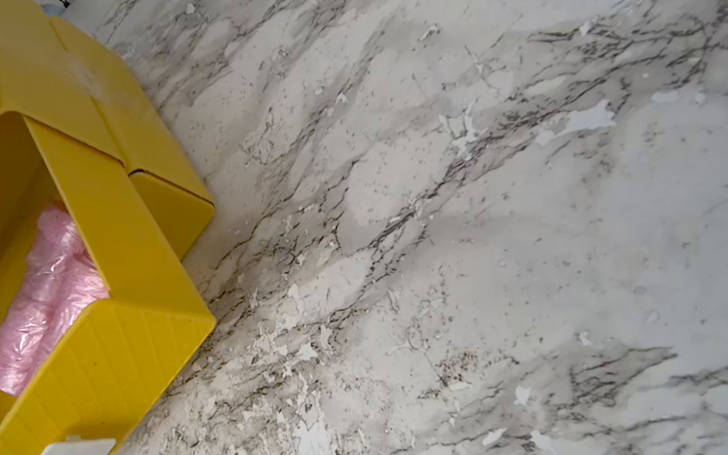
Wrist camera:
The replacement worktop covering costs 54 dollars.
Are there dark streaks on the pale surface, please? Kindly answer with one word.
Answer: Yes
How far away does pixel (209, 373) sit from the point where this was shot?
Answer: 330 millimeters.
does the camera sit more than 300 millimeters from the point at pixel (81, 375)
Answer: No.
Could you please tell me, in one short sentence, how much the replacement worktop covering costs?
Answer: The replacement worktop covering costs 54 dollars.
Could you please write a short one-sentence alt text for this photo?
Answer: A yellow object with pink plastic inside it sits at the left of a worn, marble-patterned surface.
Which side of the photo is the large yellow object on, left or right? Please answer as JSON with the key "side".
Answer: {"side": "left"}
